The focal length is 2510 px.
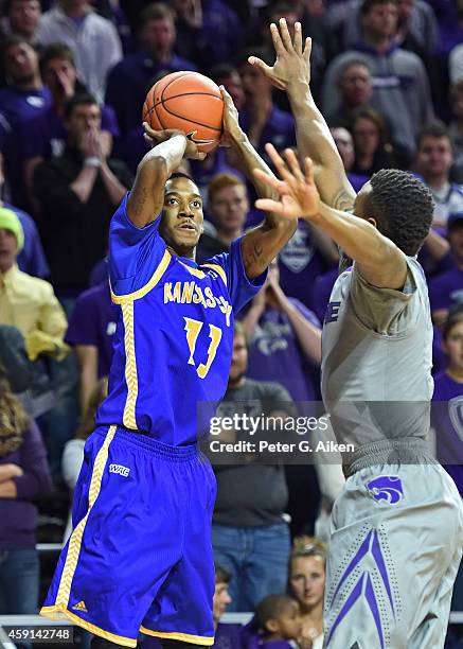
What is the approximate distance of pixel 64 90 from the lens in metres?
20.8

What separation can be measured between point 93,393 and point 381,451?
521 cm

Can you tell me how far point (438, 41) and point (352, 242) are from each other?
1751 centimetres

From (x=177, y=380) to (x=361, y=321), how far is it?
3.89 feet

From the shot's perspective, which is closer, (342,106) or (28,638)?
(28,638)

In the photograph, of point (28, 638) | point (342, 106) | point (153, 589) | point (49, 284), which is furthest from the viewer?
point (342, 106)

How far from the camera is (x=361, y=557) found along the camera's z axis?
9469 millimetres

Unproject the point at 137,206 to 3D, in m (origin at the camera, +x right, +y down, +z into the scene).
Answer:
(-0.40, -0.50, 10.54)

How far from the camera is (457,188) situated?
67.5 feet

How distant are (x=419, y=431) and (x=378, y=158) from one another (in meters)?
11.1

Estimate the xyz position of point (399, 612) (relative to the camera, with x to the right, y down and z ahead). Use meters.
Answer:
(0.63, 1.07, 9.34)

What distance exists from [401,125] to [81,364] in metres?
7.30

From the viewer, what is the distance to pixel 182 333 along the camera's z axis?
10773 mm

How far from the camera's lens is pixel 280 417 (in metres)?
14.6

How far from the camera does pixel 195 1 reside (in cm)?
2495

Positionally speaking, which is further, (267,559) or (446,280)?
(446,280)

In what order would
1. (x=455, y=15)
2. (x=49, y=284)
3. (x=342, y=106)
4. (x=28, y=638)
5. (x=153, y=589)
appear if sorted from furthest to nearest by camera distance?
(x=455, y=15)
(x=342, y=106)
(x=49, y=284)
(x=28, y=638)
(x=153, y=589)

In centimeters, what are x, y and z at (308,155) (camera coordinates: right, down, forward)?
(36, -79, 1173)

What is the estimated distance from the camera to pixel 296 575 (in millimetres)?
14211

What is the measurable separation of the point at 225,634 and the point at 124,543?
11.8ft

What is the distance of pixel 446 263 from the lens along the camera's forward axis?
1920 cm

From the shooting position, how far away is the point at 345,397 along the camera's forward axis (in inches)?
395

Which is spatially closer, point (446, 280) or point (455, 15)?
point (446, 280)
